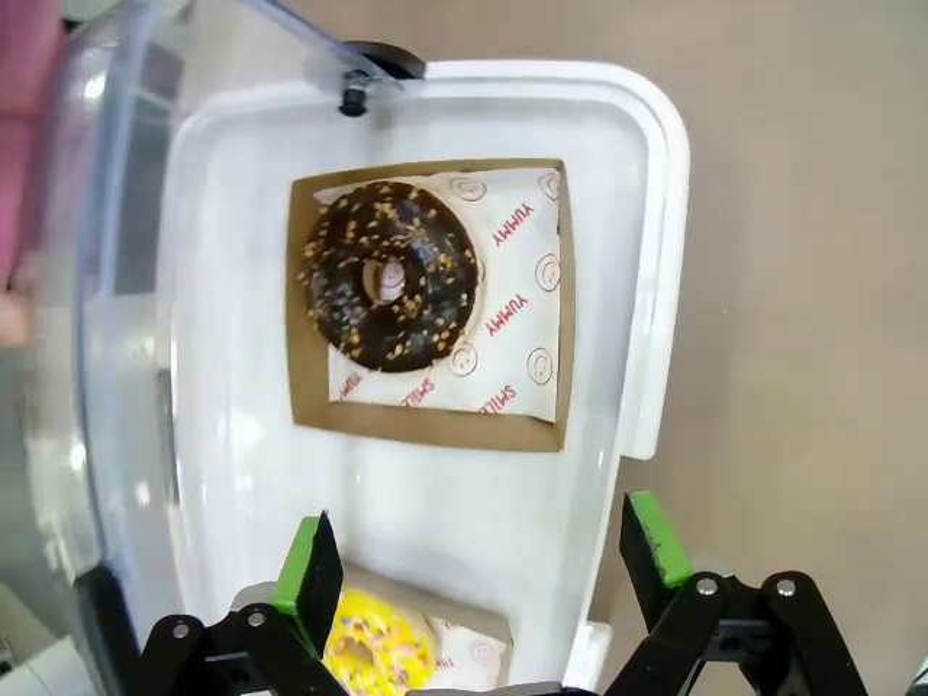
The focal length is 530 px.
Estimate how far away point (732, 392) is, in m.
0.24
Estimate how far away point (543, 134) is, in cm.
24.1
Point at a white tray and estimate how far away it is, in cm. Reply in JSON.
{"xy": [498, 529], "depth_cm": 27.7}
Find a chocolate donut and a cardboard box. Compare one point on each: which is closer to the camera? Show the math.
Chocolate donut: pixel (382, 224), depth ≈ 23.2 cm
Cardboard box: pixel (429, 427), depth ≈ 26.2 cm
Comparison: 23.2 < 26.2
Closer to the camera: chocolate donut
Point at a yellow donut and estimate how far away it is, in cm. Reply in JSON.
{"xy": [379, 648], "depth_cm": 27.1}
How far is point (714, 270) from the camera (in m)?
0.23
